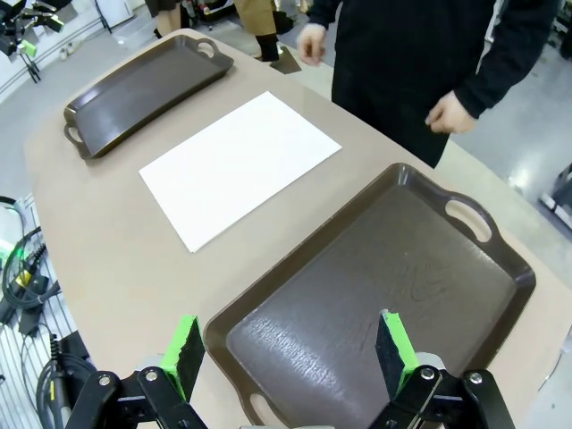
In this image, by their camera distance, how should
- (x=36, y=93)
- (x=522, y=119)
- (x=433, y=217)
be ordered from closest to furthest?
(x=433, y=217) → (x=522, y=119) → (x=36, y=93)

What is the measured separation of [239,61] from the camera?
692 millimetres

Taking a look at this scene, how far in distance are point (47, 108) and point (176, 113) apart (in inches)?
115.59

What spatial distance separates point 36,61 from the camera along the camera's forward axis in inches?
112.46

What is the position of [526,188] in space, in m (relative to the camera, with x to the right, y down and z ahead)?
(1.391, -0.213, 1.504)

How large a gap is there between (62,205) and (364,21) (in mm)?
723

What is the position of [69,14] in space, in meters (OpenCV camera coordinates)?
(-2.712, -2.607, 2.695)

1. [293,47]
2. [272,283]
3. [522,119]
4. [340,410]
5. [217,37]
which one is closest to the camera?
[340,410]

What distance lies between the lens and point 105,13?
292.7 cm

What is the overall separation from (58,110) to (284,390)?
35.62 inches

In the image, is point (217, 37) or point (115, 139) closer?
point (115, 139)

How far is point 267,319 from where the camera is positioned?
15.54 inches

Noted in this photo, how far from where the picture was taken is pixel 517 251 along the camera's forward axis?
40.5 cm

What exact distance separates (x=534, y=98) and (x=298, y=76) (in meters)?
1.90

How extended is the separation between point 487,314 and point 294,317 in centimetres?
26.2

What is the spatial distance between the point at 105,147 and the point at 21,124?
10.195 feet

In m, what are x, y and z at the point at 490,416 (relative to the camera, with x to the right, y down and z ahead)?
(0.056, 0.054, 0.065)

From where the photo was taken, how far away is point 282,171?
1.684 ft

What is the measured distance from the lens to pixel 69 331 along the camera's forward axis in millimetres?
551

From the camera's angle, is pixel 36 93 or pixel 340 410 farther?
pixel 36 93

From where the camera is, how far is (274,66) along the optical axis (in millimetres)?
2065

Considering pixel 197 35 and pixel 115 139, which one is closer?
pixel 115 139

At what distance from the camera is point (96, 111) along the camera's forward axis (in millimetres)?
661
